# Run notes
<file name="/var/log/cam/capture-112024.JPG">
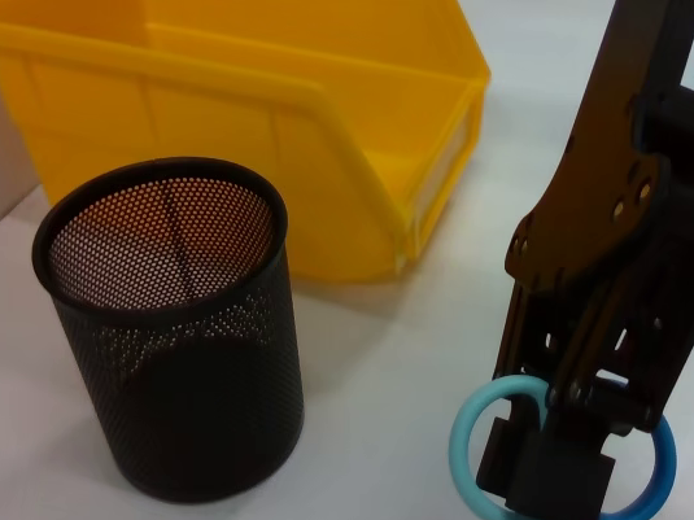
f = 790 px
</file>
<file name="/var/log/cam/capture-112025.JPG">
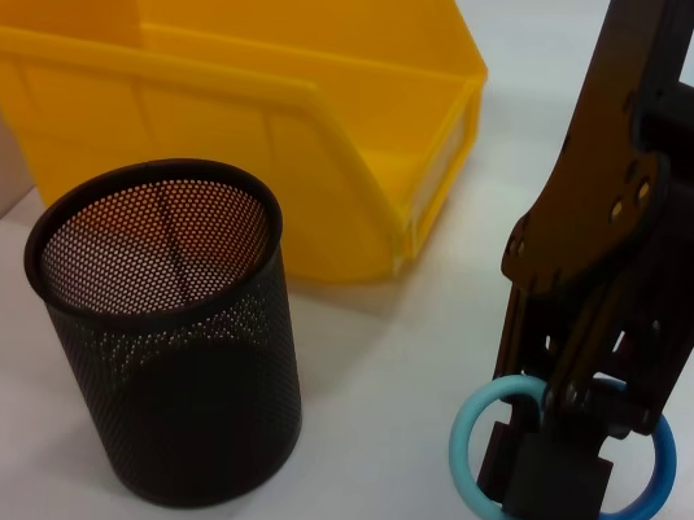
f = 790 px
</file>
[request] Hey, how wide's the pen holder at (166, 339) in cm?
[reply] The true width of the pen holder at (166, 339) is 7.6 centimeters.
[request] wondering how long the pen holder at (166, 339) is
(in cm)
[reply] In the real world, the longest dimension of the pen holder at (166, 339) is about 13.0 centimeters.
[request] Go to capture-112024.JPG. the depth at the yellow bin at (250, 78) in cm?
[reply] The range from the camera to the yellow bin at (250, 78) is 31.1 centimeters.
